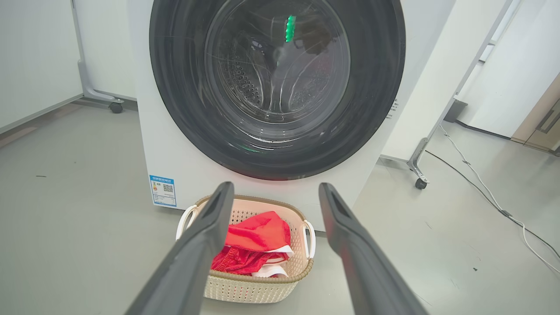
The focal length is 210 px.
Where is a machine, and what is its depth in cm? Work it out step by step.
Location: (277, 79)
Opposite edges: (139, 115), (398, 115)
Apparent size = 398 − 139 = 259 px
Actual size ≈ 60.0 cm
Distance = focal length × actual size ÷ apparent size = 210 × 60.0 ÷ 259 = 48.6 cm
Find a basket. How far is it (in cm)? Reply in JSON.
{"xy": [232, 288], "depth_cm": 42.0}
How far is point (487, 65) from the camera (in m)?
2.321
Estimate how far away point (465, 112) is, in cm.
258.9
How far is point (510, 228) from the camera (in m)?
0.949
